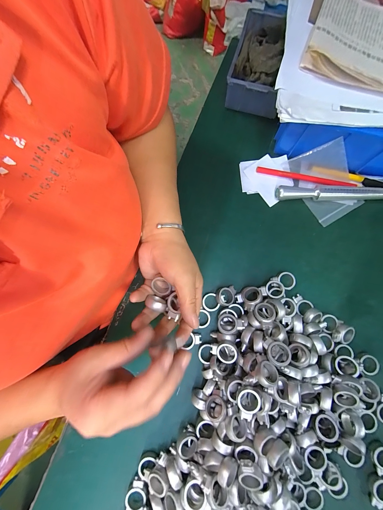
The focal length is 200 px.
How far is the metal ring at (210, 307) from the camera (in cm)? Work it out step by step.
Edges: (211, 292), (211, 312)
True size across the line of sight ≈ 2.8 cm
Size in pixels = 312 − 292 = 20 px
Distance from the camera = focal length × true size / size in pixels = 200 × 2.8 / 20 = 28.0 cm
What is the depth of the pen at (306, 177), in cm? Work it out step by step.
Edges: (256, 169), (355, 186)
True size across the line of sight ≈ 16.1 cm
Size in pixels = √((355 − 256)² + (186 − 169)²) = 100 px
Distance from the camera = focal length × true size / size in pixels = 200 × 16.1 / 100 = 32.2 cm
